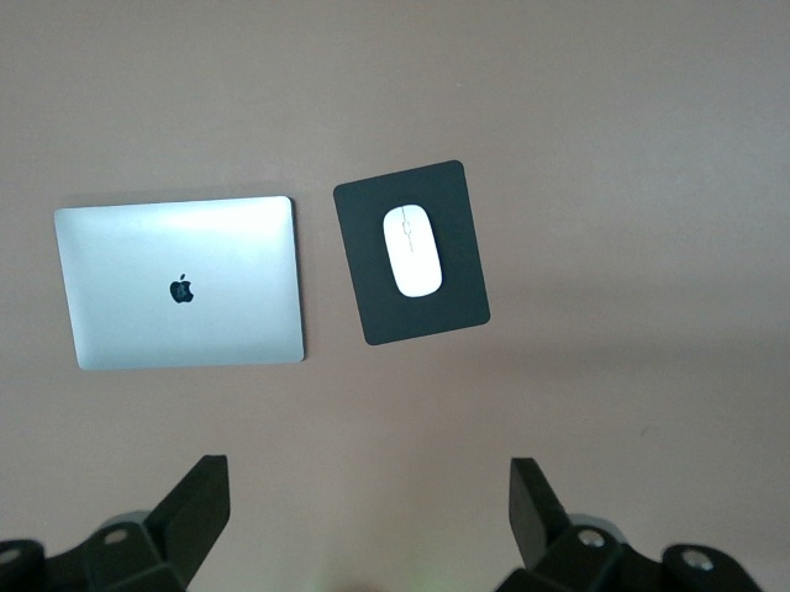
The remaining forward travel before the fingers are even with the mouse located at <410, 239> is 43.0 centimetres.
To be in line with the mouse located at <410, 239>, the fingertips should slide 2.3 centimetres to the right.
